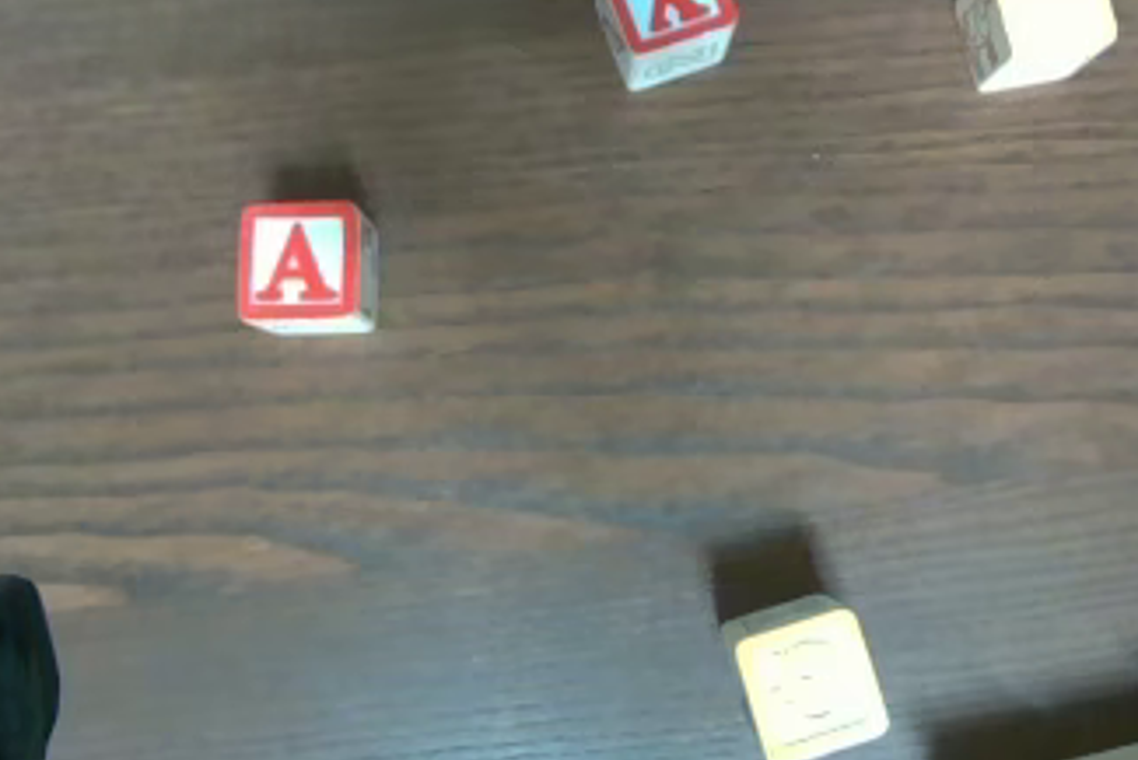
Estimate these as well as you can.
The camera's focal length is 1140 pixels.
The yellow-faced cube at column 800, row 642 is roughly 31 mm across.
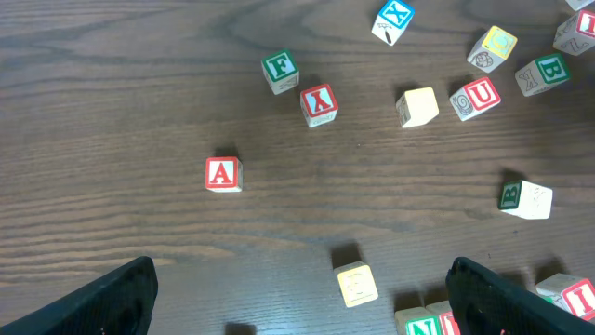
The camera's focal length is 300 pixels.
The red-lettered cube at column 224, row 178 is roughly 34 mm across.
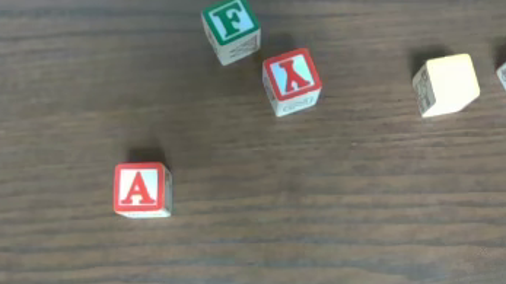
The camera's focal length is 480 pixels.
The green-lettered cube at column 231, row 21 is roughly 34 mm across.
